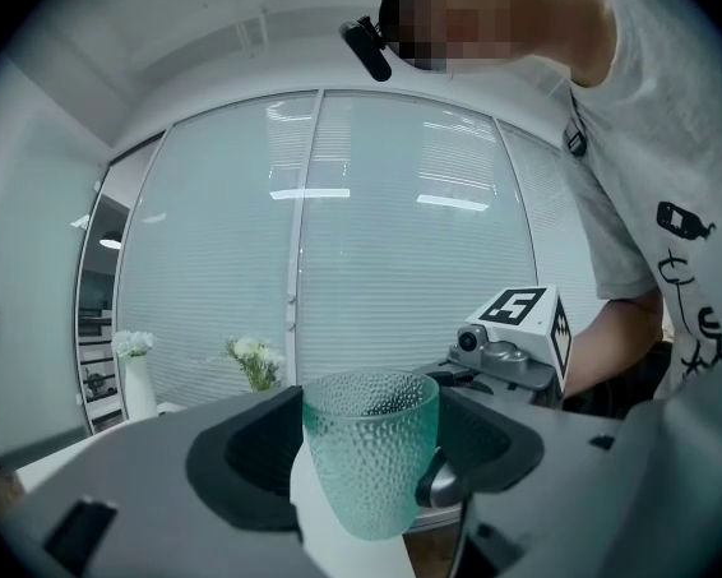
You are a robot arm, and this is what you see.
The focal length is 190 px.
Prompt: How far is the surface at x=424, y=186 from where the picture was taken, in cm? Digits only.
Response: 78.3

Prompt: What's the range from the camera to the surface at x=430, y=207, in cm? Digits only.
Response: 77.0

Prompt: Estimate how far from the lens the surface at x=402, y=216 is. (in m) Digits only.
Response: 0.754

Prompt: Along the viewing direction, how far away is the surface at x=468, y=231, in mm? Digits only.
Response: 765

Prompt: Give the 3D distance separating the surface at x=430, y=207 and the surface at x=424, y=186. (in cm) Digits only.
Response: 10.7

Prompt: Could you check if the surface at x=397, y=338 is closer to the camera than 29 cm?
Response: No.

